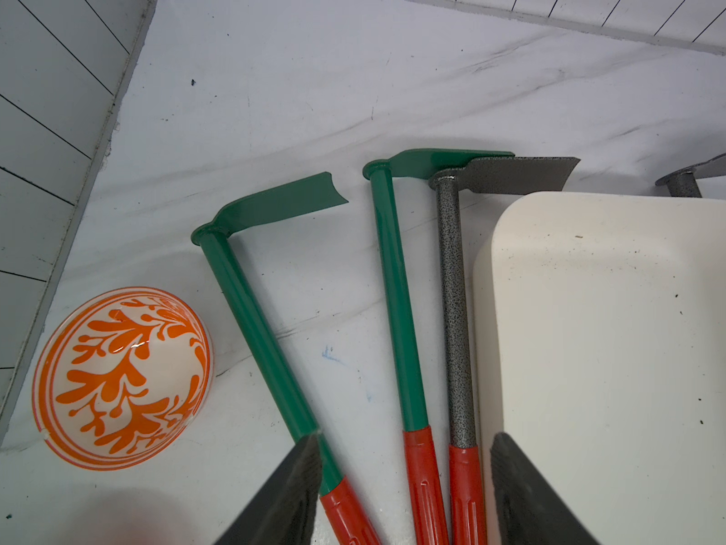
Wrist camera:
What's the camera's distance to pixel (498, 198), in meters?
0.314

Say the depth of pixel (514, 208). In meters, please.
0.241

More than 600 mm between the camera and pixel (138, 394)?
no

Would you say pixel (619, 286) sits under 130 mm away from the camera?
no

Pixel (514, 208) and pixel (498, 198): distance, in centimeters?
8.1

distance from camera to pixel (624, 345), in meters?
0.274

